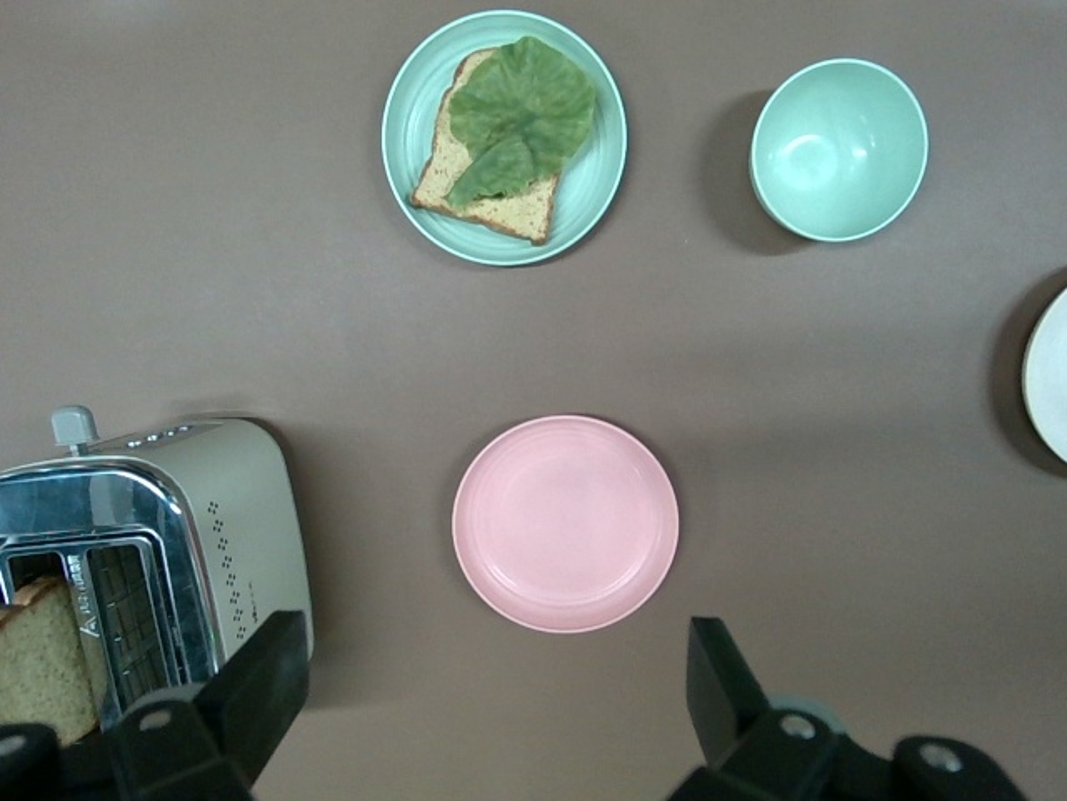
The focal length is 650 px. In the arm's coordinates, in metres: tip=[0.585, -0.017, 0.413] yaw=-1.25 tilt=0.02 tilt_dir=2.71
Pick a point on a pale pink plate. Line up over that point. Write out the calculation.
Pale pink plate: pixel (567, 523)
Spot straight below the gripper: (534, 430)
Gap right in the picture ≈ 0.029 m
Gap up in the picture ≈ -0.087 m
Picture right, in the arm's axes = (cos(yaw), sin(yaw)) = (cos(-1.25), sin(-1.25)) = (0.315, -0.949)
Picture up, in the arm's axes = (-sin(yaw), cos(yaw)) = (0.949, 0.315)
Move = gap right * picture right + gap up * picture up = 0.029 * (0.315, -0.949) + (-0.087) * (0.949, 0.315) = (-0.073, -0.055) m
Goal = tip + move = (0.585, -0.017) + (-0.073, -0.055) = (0.512, -0.072) m
Length of the move = sqrt((-0.073)^2 + (-0.055)^2) = 0.091 m
Lined up to begin with (within 0.02 m)? 0.091 >= 0.02, so no
